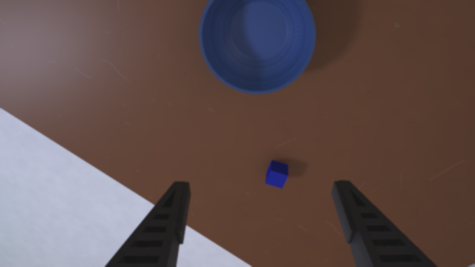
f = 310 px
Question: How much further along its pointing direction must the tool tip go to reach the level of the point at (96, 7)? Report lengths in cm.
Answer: around 22 cm

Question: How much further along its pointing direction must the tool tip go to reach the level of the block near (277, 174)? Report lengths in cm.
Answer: around 16 cm

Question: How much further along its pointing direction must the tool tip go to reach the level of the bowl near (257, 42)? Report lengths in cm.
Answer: around 20 cm

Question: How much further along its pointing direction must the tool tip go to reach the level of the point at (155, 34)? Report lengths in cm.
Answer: around 21 cm

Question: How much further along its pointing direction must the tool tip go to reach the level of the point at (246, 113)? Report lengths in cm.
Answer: around 19 cm

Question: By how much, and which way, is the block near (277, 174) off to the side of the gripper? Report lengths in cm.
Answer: right 4 cm

